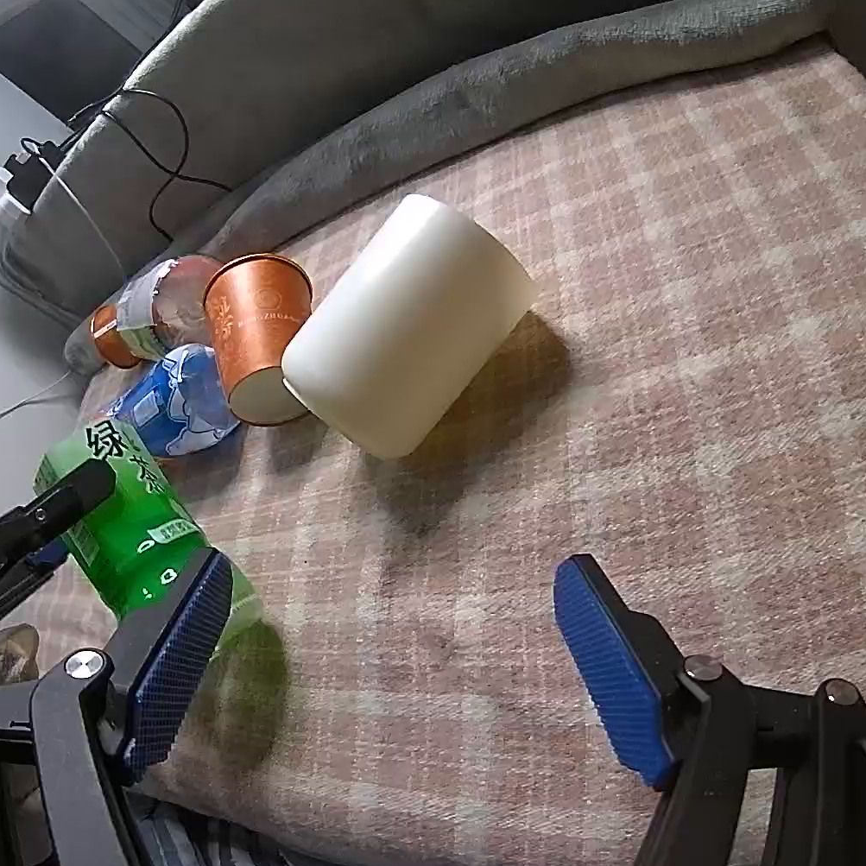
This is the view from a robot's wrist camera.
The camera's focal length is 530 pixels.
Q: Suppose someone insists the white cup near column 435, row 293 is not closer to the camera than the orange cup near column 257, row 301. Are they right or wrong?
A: wrong
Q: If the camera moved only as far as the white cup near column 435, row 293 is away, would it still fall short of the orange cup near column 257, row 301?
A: yes
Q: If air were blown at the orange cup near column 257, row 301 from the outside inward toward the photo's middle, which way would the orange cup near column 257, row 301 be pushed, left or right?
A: right
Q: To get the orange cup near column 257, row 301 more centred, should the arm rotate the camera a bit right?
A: no
